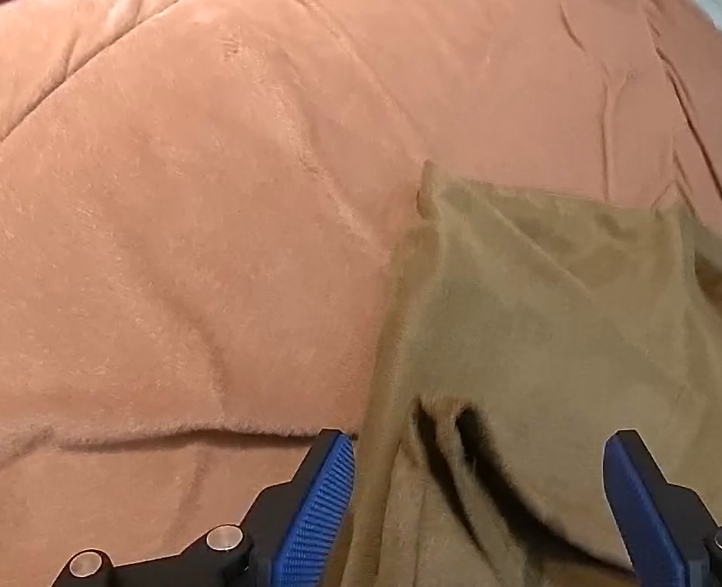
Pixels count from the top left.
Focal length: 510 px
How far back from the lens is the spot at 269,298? Approximately 0.186 m.
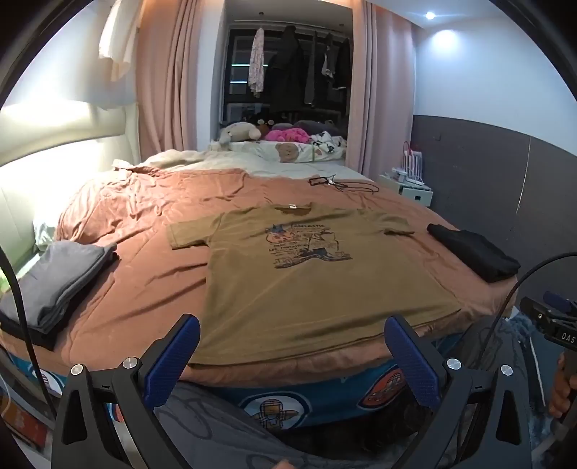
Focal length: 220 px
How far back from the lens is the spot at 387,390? Approximately 0.396 m.
